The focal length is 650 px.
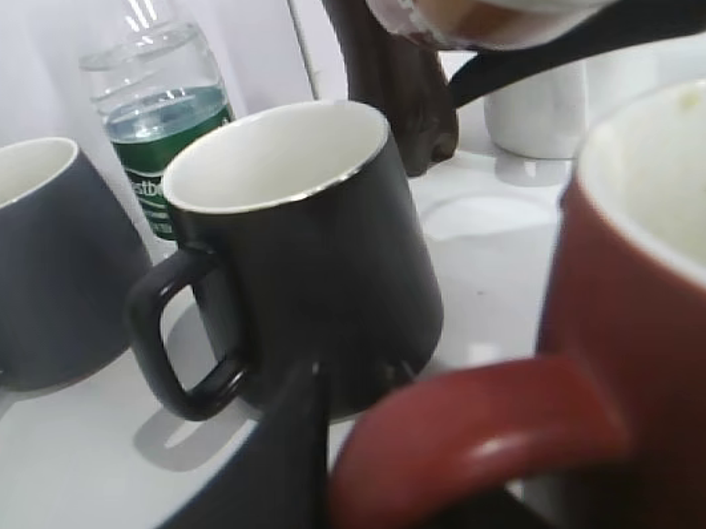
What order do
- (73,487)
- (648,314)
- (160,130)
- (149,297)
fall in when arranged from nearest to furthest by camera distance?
(648,314) → (149,297) → (73,487) → (160,130)

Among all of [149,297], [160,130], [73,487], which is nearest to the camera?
[149,297]

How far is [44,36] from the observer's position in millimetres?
332

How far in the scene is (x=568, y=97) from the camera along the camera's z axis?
0.303 m

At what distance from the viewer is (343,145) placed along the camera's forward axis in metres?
0.241

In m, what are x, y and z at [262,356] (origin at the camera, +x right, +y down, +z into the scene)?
(-0.030, 0.030, 0.216)

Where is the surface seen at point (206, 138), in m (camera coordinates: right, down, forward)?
(-0.055, -0.047, 0.243)

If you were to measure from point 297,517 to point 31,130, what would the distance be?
329 mm

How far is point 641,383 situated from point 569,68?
0.818 ft

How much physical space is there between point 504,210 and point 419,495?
0.256 meters

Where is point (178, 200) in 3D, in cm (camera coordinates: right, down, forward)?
(-5.6, -2.1, 20.6)

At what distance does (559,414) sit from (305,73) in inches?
16.40

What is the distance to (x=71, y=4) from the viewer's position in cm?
33.7

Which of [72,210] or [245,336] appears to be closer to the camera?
[245,336]

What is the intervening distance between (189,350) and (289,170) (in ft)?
0.289

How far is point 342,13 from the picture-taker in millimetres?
318

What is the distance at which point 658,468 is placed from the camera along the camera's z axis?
7.6cm

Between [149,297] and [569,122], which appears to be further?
[569,122]

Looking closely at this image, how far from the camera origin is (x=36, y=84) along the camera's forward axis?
33.6 cm

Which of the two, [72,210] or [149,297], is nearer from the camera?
[149,297]

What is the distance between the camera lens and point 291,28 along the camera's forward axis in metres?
0.444

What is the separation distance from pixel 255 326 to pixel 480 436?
0.146 metres

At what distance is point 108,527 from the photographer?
0.696 ft
